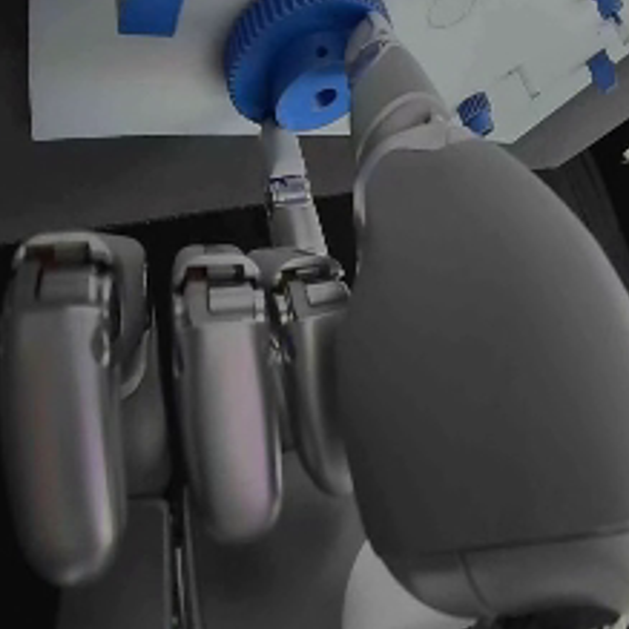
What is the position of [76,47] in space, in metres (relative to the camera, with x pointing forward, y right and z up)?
(0.091, -0.072, 0.057)

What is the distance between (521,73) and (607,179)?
283.7 centimetres

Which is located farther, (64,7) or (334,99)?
(334,99)

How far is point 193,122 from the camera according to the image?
14.3 centimetres

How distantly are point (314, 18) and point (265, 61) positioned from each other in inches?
0.74

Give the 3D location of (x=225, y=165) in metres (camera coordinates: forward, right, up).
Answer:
(0.194, -0.048, 0.061)

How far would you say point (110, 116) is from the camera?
0.123 metres

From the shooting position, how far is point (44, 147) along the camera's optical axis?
0.128m

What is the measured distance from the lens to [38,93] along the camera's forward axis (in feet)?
0.326

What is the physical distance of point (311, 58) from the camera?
0.332 feet

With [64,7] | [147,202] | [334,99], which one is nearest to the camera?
[64,7]

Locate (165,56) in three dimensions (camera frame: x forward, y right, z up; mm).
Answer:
(107, -50, 63)

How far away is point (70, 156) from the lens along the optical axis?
0.456ft

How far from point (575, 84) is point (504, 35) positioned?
16.1 centimetres

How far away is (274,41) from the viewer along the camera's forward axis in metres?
0.099

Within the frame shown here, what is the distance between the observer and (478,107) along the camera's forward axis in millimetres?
206

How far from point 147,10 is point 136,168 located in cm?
11.5

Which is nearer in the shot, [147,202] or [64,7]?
[64,7]

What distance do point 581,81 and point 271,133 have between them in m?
0.288

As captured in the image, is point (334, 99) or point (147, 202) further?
point (147, 202)

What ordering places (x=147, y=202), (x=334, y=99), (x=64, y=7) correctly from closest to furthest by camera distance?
1. (x=64, y=7)
2. (x=334, y=99)
3. (x=147, y=202)

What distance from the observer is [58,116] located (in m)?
0.112

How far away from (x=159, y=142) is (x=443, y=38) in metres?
0.132
